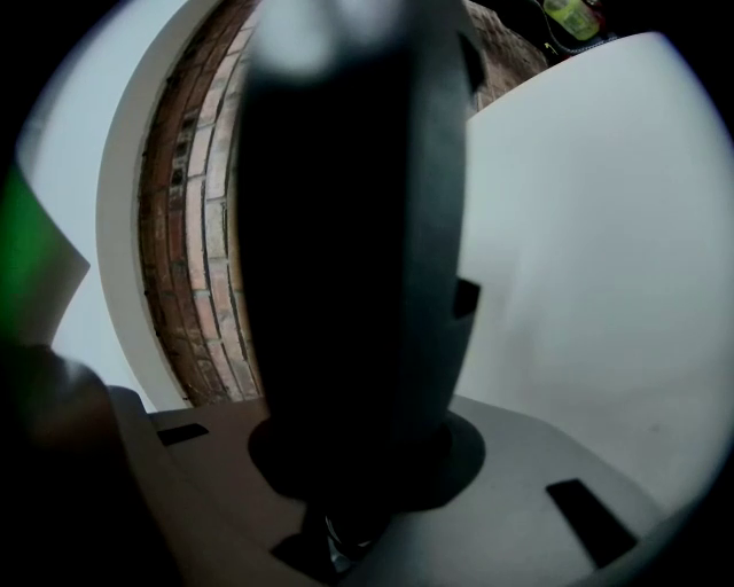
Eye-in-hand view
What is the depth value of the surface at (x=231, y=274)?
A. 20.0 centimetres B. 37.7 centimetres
B
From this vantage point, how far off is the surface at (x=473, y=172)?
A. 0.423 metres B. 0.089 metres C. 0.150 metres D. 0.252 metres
D
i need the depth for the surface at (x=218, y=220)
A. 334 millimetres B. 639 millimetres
A
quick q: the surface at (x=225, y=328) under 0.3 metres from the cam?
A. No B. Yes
A
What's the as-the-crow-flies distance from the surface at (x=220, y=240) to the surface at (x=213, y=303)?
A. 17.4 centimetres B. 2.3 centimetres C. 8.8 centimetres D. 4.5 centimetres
A
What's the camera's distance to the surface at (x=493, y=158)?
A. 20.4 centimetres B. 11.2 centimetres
A
